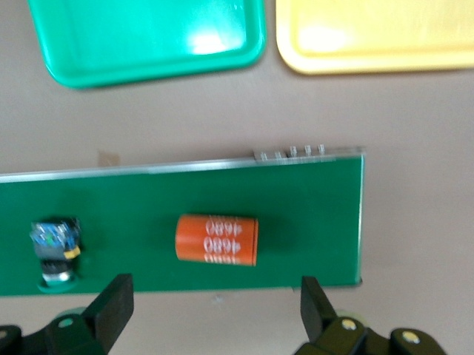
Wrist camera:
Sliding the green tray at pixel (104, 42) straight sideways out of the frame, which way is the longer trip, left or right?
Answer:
right
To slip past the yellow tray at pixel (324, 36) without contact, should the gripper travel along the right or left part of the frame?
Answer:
left
